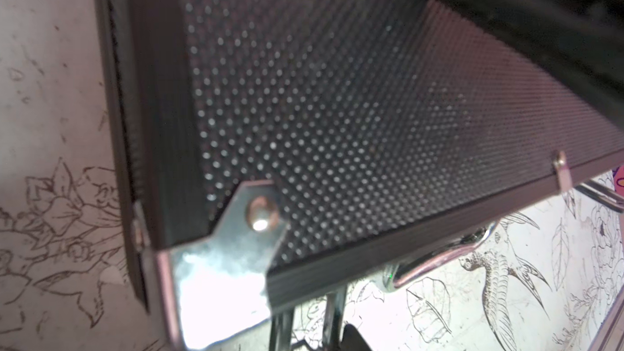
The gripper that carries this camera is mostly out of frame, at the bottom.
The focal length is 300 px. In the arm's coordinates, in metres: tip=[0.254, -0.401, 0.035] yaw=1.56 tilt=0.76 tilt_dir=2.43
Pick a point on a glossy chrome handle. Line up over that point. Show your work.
Glossy chrome handle: at (393, 282)
Spot straight below the gripper: (275, 340)
Offset right in the image ≈ 0.082 m
Offset up in the image ≈ 0.002 m
Image right, in the arm's axes = (cos(yaw), sin(yaw)) = (cos(1.56), sin(1.56)) = (0.011, 1.000)
Image up, in the arm's axes = (-sin(yaw), cos(yaw)) = (-1.000, 0.011)
Move = offset right * image right + offset up * image up = 0.082 * (0.011, 1.000) + 0.002 * (-1.000, 0.011) = (-0.001, 0.082) m
Target = tip + move = (0.254, -0.401) + (-0.001, 0.082) = (0.253, -0.319) m
Length of the move = sqrt((-0.001)^2 + 0.082^2) = 0.082 m
Lined up to begin with (within 0.02 m)? 0.082 >= 0.02, so no
